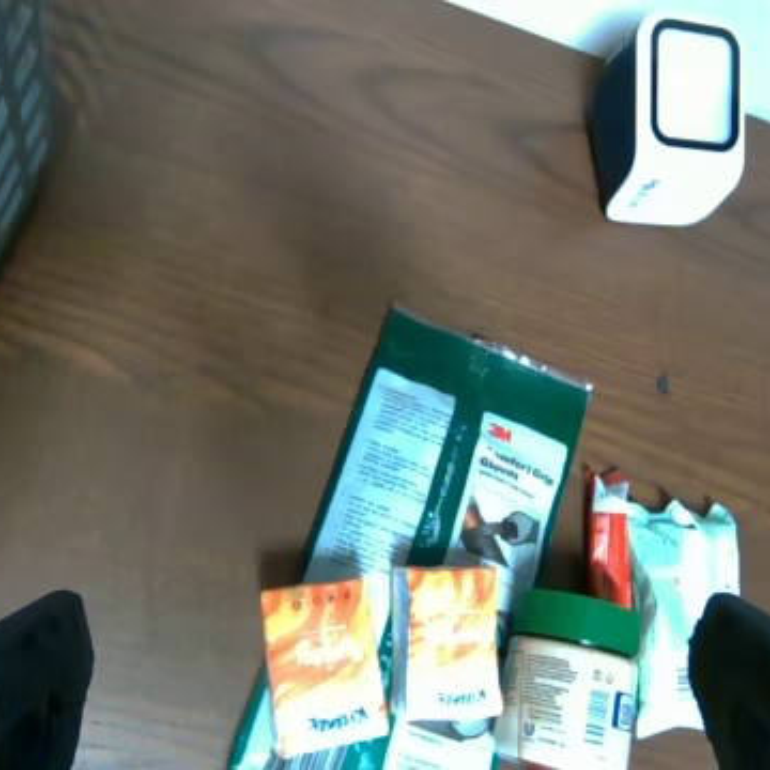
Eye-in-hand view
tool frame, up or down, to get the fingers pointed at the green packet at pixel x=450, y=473 down
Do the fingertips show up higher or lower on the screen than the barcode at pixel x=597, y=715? higher
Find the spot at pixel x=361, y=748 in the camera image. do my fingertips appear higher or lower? higher
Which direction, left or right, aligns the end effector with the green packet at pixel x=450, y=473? right
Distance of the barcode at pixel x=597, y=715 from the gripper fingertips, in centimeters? 28.4
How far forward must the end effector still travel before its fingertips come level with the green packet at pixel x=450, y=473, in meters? 0.273
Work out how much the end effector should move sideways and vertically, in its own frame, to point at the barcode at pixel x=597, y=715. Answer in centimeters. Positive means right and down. [10.1, 21.4]
